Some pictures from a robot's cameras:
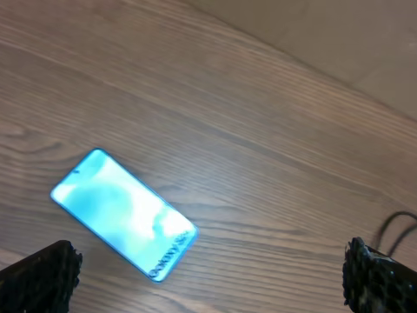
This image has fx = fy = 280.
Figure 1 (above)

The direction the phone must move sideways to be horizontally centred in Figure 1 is right.
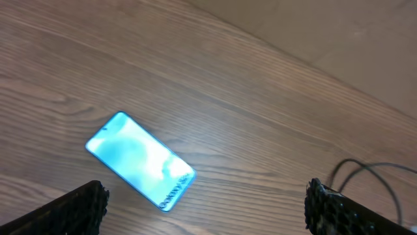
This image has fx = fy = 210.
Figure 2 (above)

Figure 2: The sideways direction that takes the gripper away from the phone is right.
